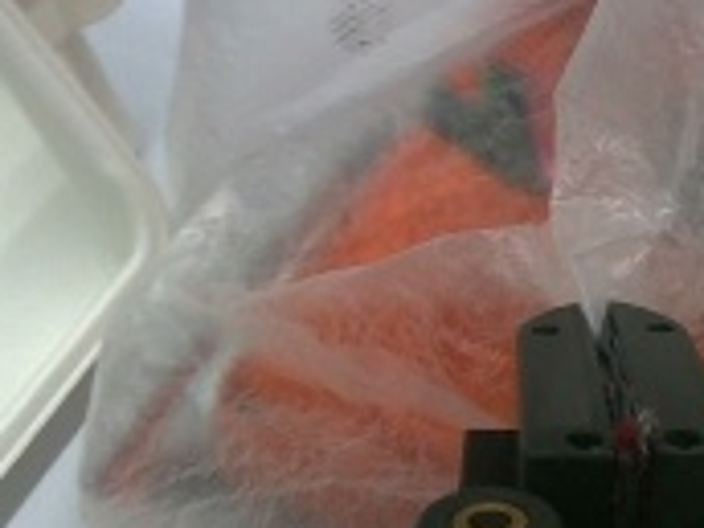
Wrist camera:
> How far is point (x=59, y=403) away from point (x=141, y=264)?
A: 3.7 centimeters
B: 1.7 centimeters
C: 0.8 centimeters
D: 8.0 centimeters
A
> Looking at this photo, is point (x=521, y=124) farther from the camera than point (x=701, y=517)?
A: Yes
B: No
A
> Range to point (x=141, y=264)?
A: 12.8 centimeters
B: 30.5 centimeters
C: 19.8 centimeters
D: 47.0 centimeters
C
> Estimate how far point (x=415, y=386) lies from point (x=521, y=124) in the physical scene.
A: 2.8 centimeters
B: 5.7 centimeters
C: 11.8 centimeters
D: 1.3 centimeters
B
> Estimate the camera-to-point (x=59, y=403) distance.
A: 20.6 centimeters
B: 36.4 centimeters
A
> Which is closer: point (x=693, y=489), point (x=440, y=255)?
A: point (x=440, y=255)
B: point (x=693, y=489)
B
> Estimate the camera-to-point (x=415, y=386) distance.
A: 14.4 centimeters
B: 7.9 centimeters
A
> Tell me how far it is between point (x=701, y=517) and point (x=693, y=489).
0.3 centimeters.
